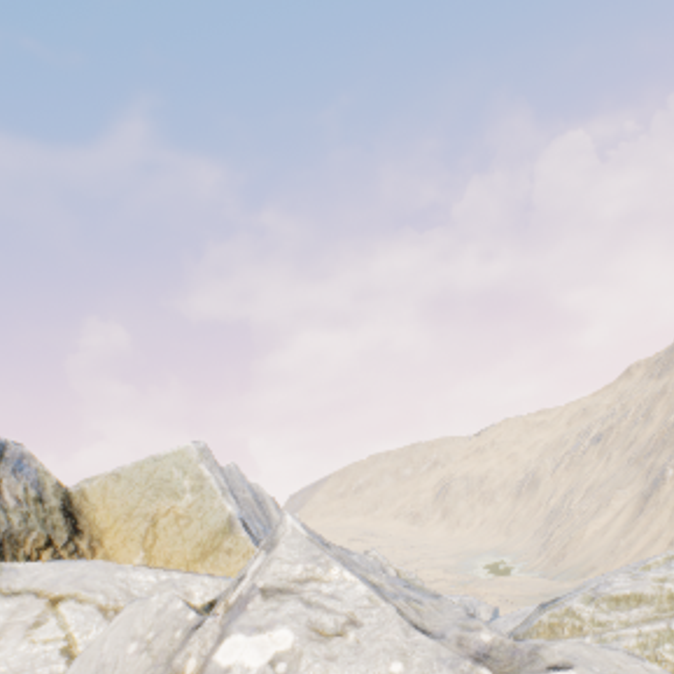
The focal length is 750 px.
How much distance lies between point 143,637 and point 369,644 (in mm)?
2772

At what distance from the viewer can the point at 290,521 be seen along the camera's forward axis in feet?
27.9

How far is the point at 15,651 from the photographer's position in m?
10.6

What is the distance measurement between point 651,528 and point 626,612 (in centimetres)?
6192

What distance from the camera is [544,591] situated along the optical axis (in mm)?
60560

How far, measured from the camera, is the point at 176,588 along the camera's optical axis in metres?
11.5

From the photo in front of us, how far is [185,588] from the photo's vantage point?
11475 millimetres

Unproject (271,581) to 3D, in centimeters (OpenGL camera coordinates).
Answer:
(-62, -256, -762)

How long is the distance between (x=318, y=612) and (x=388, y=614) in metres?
0.67

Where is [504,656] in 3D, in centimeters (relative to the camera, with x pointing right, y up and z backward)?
(158, -300, -650)

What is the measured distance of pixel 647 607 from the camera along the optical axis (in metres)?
13.4

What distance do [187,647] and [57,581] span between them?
4988 millimetres

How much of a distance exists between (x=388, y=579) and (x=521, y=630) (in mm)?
9102

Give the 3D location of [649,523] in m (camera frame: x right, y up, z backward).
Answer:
(31.87, -19.21, -70.12)

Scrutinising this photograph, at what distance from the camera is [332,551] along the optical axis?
339 inches

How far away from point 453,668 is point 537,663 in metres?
0.74

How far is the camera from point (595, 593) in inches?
580

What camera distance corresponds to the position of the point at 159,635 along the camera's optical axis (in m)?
7.93
